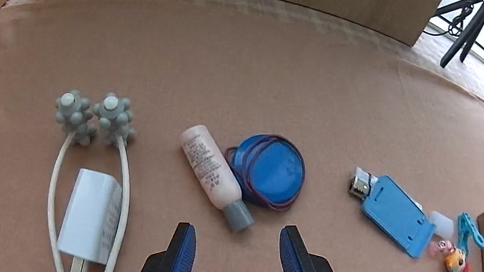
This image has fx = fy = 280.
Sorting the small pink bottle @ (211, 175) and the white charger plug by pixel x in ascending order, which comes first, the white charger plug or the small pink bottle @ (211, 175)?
the white charger plug
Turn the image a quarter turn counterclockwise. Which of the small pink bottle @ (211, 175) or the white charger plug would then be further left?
the small pink bottle
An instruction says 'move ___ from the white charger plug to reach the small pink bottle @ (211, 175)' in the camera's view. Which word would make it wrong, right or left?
left
